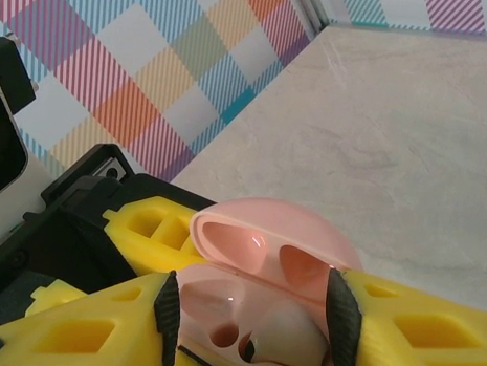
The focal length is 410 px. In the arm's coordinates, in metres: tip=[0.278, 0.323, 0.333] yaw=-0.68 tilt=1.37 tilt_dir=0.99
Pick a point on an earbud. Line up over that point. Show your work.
Earbud: pixel (286, 339)
Spot straight below the gripper: (264, 307)
Offset right in the picture ≈ 0.004 m
Offset up in the picture ≈ -0.007 m
Picture right, in the arm's axes = (cos(yaw), sin(yaw)) = (cos(-0.68), sin(-0.68)) = (0.778, -0.629)
Picture up, in the arm's axes = (-sin(yaw), cos(yaw)) = (0.629, 0.778)
Move = offset right × picture right + offset up × picture up = 0.004 × (0.778, -0.629) + (-0.007) × (0.629, 0.778) = (-0.001, -0.008) m
New position = tip + move = (0.278, 0.323) + (-0.001, -0.008) = (0.277, 0.315) m
Distance to move = √((-0.001)² + (-0.008)²) = 0.008 m
Lined up already (within 0.02 m)? 0.008 < 0.02, so yes
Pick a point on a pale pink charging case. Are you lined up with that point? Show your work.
Pale pink charging case: pixel (272, 252)
Spot straight below the gripper: (264, 307)
Offset right in the picture ≈ 0.005 m
Offset up in the picture ≈ 0.011 m
Picture right, in the arm's axes = (cos(yaw), sin(yaw)) = (cos(-0.68), sin(-0.68)) = (0.778, -0.629)
Picture up, in the arm's axes = (-sin(yaw), cos(yaw)) = (0.629, 0.778)
Move = offset right × picture right + offset up × picture up = 0.005 × (0.778, -0.629) + 0.011 × (0.629, 0.778) = (0.011, 0.005) m
New position = tip + move = (0.278, 0.323) + (0.011, 0.005) = (0.289, 0.328) m
Distance to move = √(0.011² + 0.005²) = 0.012 m
Lined up (within 0.02 m)? 0.012 < 0.02, so yes
